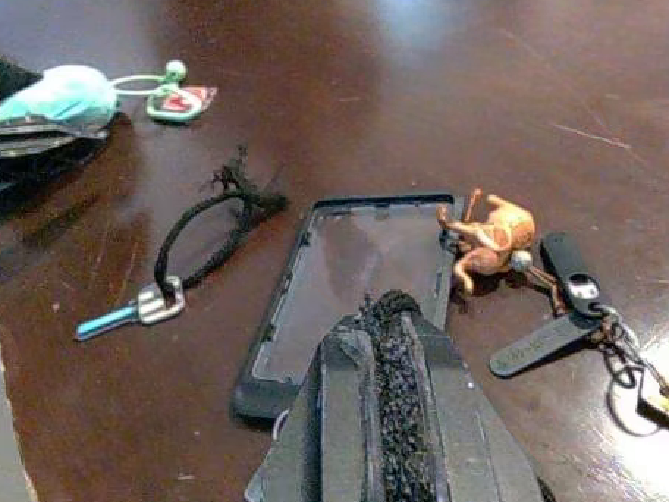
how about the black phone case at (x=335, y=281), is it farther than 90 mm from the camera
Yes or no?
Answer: Yes
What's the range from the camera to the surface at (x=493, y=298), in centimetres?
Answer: 20.2 cm
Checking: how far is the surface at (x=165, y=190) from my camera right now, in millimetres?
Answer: 294 mm
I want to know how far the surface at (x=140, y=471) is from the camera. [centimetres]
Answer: 18.7 cm
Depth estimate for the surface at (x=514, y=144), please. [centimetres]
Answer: 25.3 cm
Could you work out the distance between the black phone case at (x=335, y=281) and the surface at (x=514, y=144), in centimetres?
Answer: 9.8 cm
